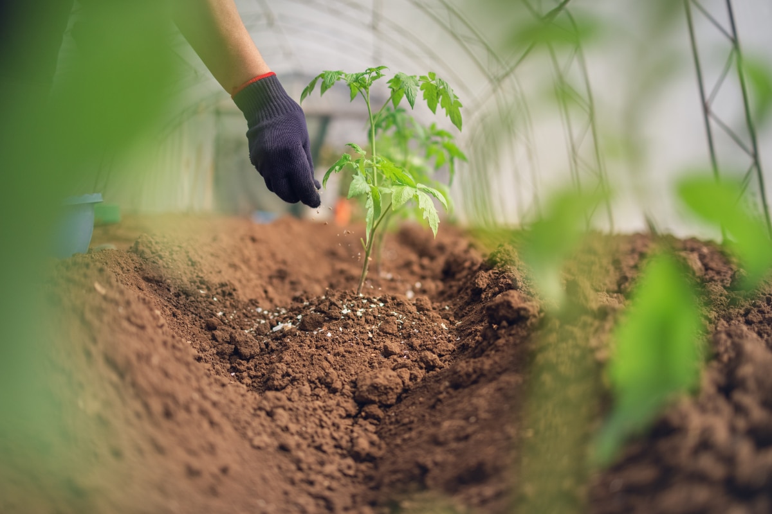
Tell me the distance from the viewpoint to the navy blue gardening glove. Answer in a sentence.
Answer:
I'd say 29.4 in.
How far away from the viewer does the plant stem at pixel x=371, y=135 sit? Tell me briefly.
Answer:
Estimated at 30.5 in.
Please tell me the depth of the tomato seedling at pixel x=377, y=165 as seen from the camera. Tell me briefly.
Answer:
Roughly 26.9 in.
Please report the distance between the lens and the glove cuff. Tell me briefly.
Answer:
Somewhere near 29.5 in.
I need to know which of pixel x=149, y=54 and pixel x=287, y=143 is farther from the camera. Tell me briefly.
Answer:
Pixel x=287, y=143.
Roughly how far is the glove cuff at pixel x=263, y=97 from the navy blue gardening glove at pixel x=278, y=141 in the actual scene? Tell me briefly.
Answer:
roughly 2.4 in
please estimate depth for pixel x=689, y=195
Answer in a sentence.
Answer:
The depth is 11.2 in.
